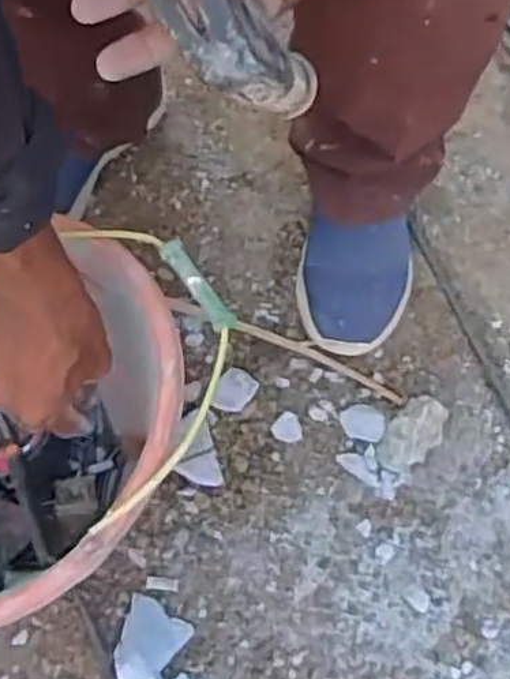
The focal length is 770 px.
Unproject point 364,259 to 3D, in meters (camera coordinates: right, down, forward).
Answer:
(0.106, -0.078, 0.752)

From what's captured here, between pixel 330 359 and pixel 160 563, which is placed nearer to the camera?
pixel 160 563

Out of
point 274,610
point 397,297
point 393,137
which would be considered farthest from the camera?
point 397,297

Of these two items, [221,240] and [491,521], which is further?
[221,240]

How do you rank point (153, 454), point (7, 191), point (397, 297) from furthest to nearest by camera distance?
point (397, 297) > point (153, 454) > point (7, 191)

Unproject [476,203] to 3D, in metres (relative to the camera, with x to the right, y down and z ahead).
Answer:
(0.240, -0.148, 0.842)

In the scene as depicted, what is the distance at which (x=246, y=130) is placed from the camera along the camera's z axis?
85.9cm

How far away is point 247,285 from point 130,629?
1.114ft

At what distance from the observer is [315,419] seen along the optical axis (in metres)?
0.757

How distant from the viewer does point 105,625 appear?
0.670 meters

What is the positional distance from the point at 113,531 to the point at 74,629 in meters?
0.224

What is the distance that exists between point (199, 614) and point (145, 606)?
47 millimetres

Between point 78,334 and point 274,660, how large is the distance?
333 mm

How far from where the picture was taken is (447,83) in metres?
0.556

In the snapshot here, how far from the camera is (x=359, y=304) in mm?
747

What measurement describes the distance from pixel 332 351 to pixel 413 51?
321 millimetres

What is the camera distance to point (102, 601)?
682 mm

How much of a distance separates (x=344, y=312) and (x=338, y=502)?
176 millimetres

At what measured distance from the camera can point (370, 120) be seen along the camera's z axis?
612 mm

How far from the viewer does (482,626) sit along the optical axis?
675mm

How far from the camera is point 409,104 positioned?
564 mm

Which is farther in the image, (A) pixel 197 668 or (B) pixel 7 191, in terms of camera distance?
(A) pixel 197 668

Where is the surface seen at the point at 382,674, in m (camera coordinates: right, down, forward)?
(0.104, 0.273, 0.663)
